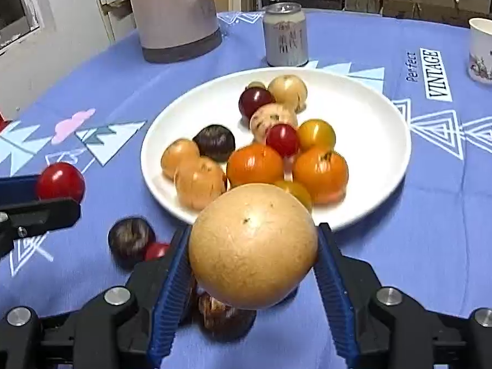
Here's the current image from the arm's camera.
If this scene were split into depth-ordered layers for compositing, would the layer for the small red tomato at x=60, y=180 sit below the layer for the pale round fruit at x=252, y=239?
[A] yes
[B] no
Answer: A
If someone named the wrong side of the pale round fruit at x=252, y=239 for the small red tomato at x=60, y=180 from the camera's view, which side would a correction say: right or left?
[A] left
[B] right
Answer: A
Putting the small red tomato at x=60, y=180 into the spot the pale round fruit at x=252, y=239 currently occupies means moving it which way in the image, left or right?
[A] right
[B] left
Answer: A
Subtracting the camera distance of the small red tomato at x=60, y=180 from that of the pale round fruit at x=252, y=239, is the result positive or negative?
[A] negative
[B] positive
Answer: A
